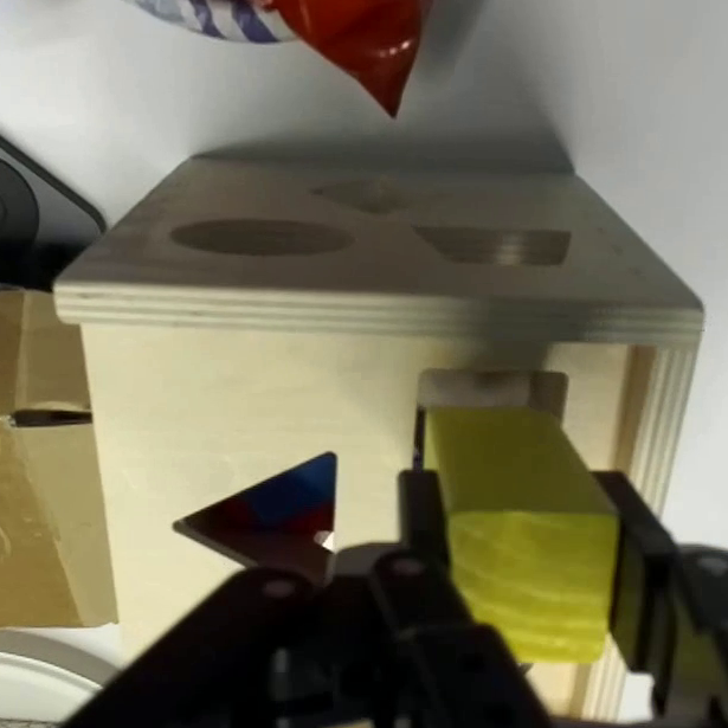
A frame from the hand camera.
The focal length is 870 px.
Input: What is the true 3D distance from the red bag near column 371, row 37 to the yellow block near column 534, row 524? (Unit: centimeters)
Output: 15.6 cm
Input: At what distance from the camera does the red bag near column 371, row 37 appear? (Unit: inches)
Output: 9.3 in
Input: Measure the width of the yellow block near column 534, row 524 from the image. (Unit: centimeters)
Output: 2.9 cm
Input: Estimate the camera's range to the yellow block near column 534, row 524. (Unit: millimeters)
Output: 142 mm
